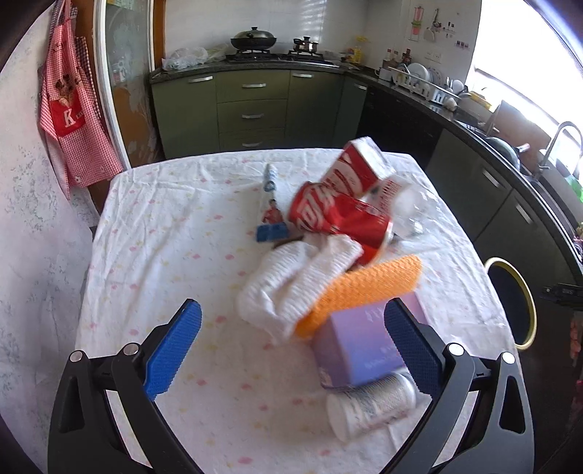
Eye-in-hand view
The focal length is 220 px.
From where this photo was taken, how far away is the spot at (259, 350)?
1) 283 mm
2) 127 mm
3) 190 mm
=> 3
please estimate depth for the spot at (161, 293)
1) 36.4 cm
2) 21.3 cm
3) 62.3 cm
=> 2
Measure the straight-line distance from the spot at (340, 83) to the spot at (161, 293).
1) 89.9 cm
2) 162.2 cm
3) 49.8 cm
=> 2
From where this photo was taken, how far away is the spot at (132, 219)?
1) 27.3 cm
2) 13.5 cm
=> 1
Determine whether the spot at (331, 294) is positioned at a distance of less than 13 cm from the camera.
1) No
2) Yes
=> 1
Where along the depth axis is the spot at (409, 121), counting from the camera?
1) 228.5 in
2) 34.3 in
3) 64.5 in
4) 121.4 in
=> 2
